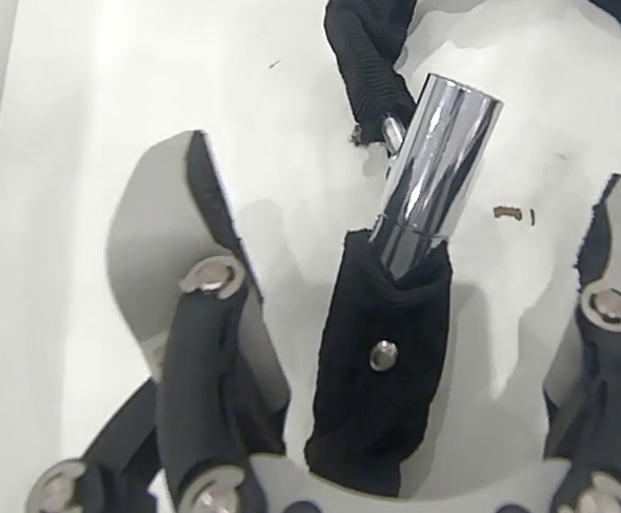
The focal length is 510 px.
Q: Please tell me whether the spot at pixel <516, 202> or the spot at pixel <27, 202> is farther from the camera.
A) the spot at pixel <27, 202>
B) the spot at pixel <516, 202>
A: A) the spot at pixel <27, 202>
Q: Which is nearer to us in this shot, the spot at pixel <442, 93> or the spot at pixel <517, 162>?
A) the spot at pixel <442, 93>
B) the spot at pixel <517, 162>
A: A) the spot at pixel <442, 93>
Q: How far from the camera would you say the spot at pixel <540, 50> is?
A) 23.3 cm
B) 13.9 cm
A: B) 13.9 cm
Q: What's the z-distance of the spot at pixel <462, 271> from the camera?
A) 23.4 cm
B) 40.2 cm
C) 13.6 cm
D) 68.9 cm
A: C) 13.6 cm
Q: Tell me the distance from the camera to the spot at pixel <295, 236>.
A) 4.4 cm
B) 15.1 cm
C) 8.1 cm
A: B) 15.1 cm
Q: Straight-line distance, the spot at pixel <540, 50> to the spot at pixel <27, 202>?
A) 48.5 cm
B) 10.2 cm
C) 28.8 cm
D) 17.1 cm
A: D) 17.1 cm
Q: How far from the spot at pixel <442, 93> is the spot at pixel <516, 202>?
A) 4.7 cm
B) 2.9 cm
A: A) 4.7 cm
